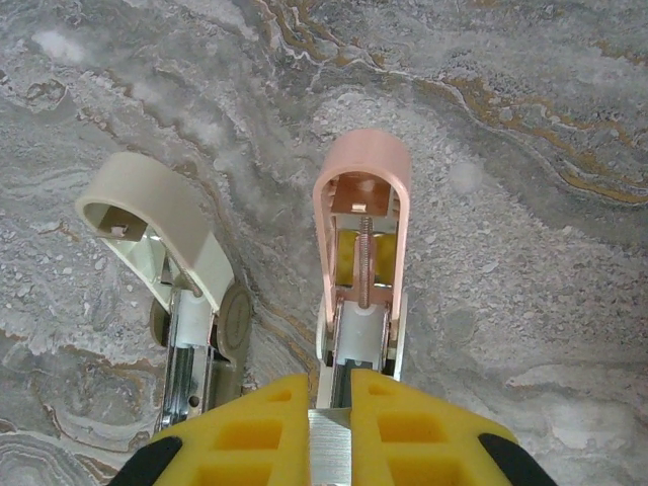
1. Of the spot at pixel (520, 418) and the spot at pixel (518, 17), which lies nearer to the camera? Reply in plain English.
The spot at pixel (520, 418) is closer.
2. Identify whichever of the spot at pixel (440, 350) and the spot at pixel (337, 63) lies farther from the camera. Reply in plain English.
Looks like the spot at pixel (337, 63).
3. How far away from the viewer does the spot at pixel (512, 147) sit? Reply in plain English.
Close to 14.6 cm.
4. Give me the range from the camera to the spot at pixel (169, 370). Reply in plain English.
It's about 13.4 cm away.
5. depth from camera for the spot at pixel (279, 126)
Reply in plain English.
Roughly 16.4 cm from the viewpoint.
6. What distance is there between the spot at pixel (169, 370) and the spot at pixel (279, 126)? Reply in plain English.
Around 10.3 cm.
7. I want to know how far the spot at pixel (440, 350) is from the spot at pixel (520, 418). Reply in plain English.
It comes to 3.3 cm.
